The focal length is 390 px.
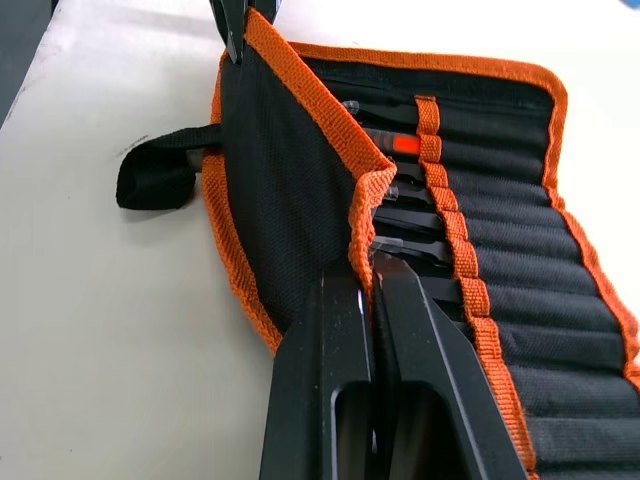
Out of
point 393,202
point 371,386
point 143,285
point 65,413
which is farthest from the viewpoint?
point 393,202

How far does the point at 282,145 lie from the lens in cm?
12.3

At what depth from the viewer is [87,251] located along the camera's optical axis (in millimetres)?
118

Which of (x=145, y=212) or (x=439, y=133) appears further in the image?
(x=439, y=133)

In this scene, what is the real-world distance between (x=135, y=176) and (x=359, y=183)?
0.248 ft

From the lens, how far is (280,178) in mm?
119

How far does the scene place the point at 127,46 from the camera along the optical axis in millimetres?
173

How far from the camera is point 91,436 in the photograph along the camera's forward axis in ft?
0.303

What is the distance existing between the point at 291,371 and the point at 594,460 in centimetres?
9.6

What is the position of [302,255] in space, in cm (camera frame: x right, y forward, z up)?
(-0.5, 10.5, -0.4)

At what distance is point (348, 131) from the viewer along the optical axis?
0.355 ft

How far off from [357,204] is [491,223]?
8.4cm

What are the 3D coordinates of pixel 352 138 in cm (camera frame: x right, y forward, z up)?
(0.9, 10.7, 2.7)

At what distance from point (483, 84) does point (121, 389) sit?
184 millimetres

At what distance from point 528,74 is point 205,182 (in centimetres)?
15.2

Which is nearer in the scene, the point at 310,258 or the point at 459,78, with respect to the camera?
the point at 310,258

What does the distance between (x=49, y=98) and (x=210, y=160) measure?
0.229 ft

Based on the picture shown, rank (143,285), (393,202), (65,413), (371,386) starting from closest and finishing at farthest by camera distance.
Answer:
1. (371,386)
2. (65,413)
3. (143,285)
4. (393,202)

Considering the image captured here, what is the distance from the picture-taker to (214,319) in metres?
0.112

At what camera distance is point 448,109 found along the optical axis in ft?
0.579

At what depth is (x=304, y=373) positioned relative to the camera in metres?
0.059

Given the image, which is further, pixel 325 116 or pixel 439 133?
pixel 439 133

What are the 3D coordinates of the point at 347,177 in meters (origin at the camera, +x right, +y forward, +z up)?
(0.007, 0.106, 0.016)
